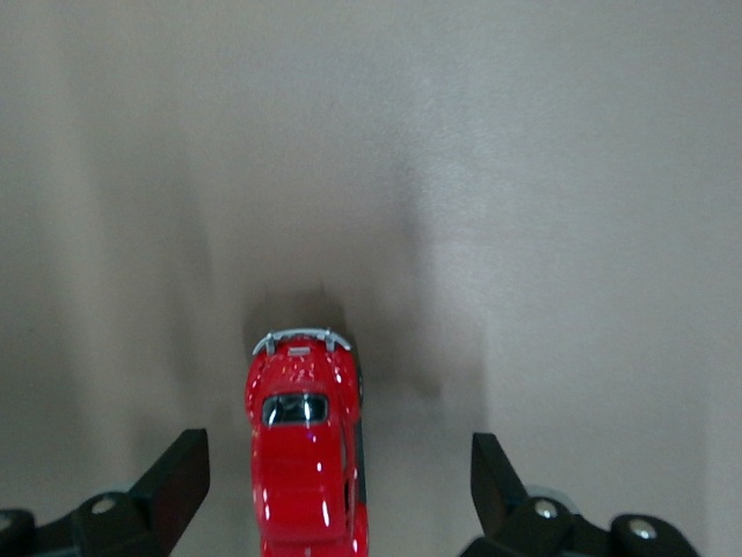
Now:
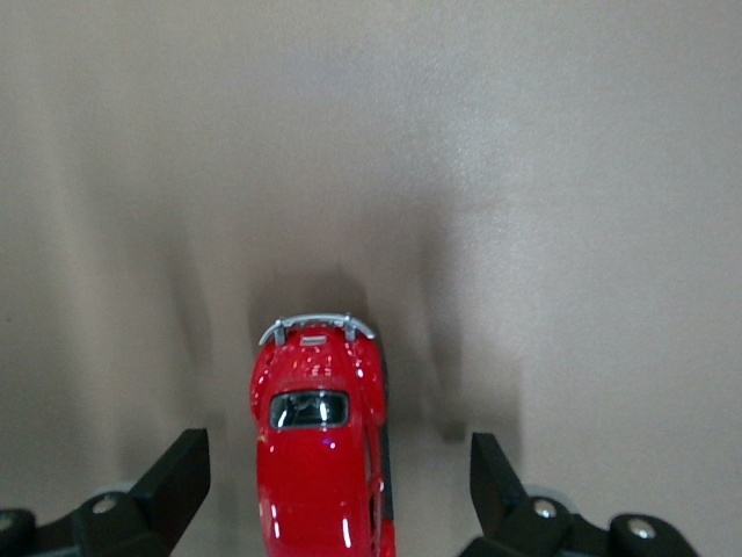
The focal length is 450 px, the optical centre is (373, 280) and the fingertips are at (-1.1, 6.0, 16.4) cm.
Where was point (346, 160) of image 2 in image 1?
[329, 182]
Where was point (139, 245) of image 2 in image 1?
[144, 256]
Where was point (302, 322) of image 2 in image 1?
[289, 335]
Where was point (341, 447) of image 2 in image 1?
[321, 441]
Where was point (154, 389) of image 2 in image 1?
[156, 389]
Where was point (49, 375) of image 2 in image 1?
[57, 376]
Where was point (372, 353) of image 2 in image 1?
[348, 361]
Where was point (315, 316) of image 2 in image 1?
[301, 330]
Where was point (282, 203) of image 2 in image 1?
[272, 227]
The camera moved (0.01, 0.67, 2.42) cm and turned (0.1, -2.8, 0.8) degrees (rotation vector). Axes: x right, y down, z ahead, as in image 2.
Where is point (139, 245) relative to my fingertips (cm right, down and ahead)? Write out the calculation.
Same point in image 1: (144, 256)
Lens distortion: small
Without the rotation = (144, 256) rotated by (-0.1, 2.8, -0.8) degrees = (171, 260)
Shift in x = 171 − 139 = 32 px
Pixels from centre = 171 − 373 = -202 px
Depth = (focal length × move right − pixels from centre × move ahead) / shift = (450 × 0.01 − (-202) × 2.42) / 32 = (4.5 − (-488.84)) / 32 = 493.34 / 32 = 15.4 cm
Right of the camera = (x − centre x) × depth / focal length = (139 − 373) × 15.4 / 450 = -8.0 cm
Down from the camera = (y − centre y) × depth / focal length = (245 − 280) × 15.4 / 450 = -1.2 cm
Offset = (right, down, depth) − fingertips = (-8.0, -1.2, 15.4) − (-1.1, 6.0, 16.4) = (-6.9, -7.2, -1.0) cm
If I closed now, would that point be between the fingertips? no
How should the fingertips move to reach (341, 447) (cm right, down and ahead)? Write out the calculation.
Same point in image 1: (321, 441)
Lens distortion: small
Without the rotation = (321, 441) rotated by (-0.1, 2.8, -0.8) degrees = (345, 442)
Shift in y = 442 − 447 = -5 px, too small to triangulate
Estimated depth ≈ 12.6 cm
Right of the camera = (x − centre x) × depth / focal length = (341 − 373) × 12.6 / 450 = -0.9 cm
Down from the camera = (y − centre y) × depth / focal length = (447 − 280) × 12.6 / 450 = 4.7 cm
Offset = (right, down, depth) − fingertips = (-0.9, 4.7, 12.6) − (-1.1, 6.0, 16.4) = (0.2, -1.3, -3.8) cm
If I closed now, would that point be between the fingertips? maybe
